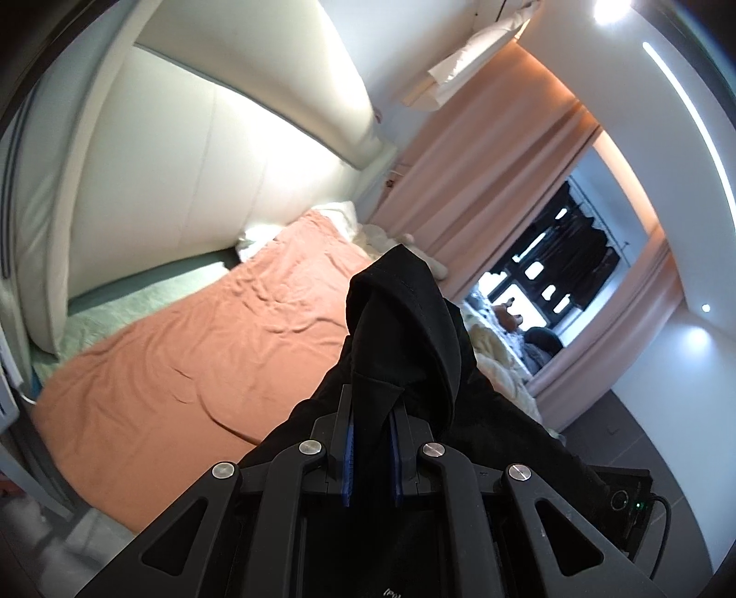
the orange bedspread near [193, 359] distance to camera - 41.7cm
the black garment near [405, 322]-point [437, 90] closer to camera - the black garment near [405, 322]
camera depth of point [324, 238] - 98.3cm
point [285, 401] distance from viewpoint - 51.0cm
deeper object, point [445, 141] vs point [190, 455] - point [445, 141]
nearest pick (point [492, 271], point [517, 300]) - point [492, 271]
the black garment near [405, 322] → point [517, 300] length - 289.7cm
